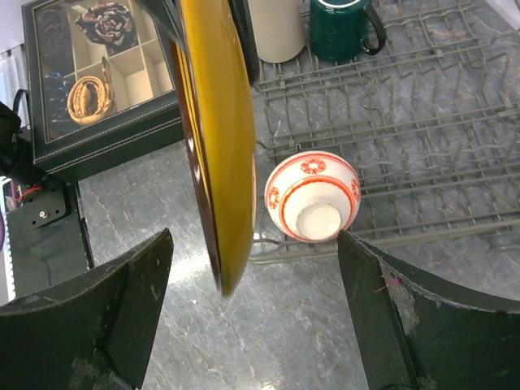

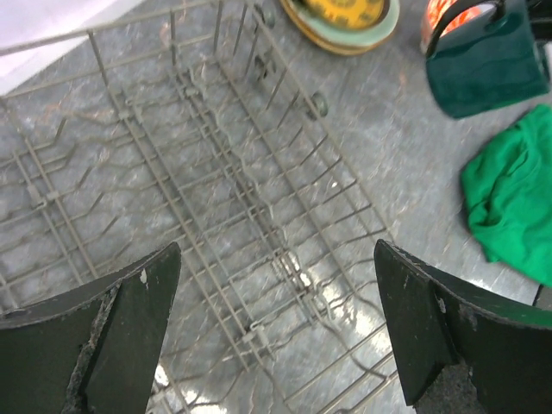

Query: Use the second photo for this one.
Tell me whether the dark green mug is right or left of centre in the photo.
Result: right
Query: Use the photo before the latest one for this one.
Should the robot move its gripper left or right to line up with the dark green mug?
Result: right
